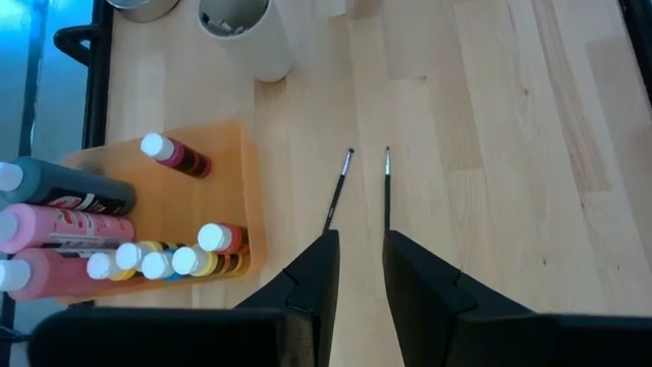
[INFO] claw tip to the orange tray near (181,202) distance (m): 0.40
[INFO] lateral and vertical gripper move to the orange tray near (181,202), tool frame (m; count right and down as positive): (-0.21, 0.12)
